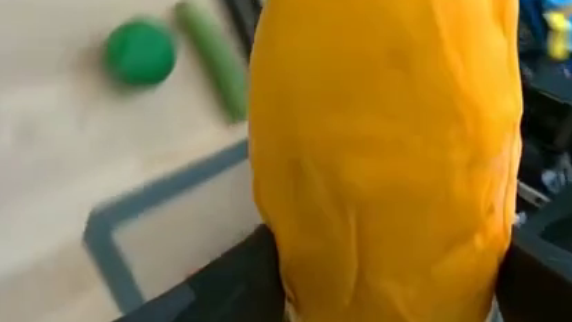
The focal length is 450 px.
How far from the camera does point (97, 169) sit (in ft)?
1.508

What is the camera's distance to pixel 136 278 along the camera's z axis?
459mm

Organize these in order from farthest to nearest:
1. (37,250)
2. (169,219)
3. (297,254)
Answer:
(169,219), (37,250), (297,254)

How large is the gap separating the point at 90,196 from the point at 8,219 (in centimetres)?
6.9

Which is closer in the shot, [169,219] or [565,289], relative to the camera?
[565,289]

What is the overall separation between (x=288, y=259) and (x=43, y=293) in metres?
0.375

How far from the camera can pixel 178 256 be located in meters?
0.500

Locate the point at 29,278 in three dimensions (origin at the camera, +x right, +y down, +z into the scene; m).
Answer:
(-0.207, 0.096, 0.393)

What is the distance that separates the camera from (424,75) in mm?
71

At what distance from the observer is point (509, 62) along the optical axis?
75 millimetres

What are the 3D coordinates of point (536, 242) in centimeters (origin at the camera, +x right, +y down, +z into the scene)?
(5.0, 1.6, 8.4)

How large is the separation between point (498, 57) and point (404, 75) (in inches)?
0.67

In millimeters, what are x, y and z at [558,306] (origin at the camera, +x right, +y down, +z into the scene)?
(46, 24, 69)

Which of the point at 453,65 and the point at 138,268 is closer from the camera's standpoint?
the point at 453,65

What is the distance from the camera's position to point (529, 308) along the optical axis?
0.079 meters

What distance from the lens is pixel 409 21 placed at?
70 mm

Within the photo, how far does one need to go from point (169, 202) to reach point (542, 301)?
1.533 ft

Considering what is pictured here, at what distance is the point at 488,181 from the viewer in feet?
0.252

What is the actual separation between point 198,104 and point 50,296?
0.268 metres

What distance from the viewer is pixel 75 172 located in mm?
443

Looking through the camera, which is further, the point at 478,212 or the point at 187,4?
the point at 187,4

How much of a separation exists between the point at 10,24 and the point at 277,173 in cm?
44.1

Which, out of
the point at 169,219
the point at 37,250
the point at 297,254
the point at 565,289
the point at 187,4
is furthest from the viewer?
the point at 187,4
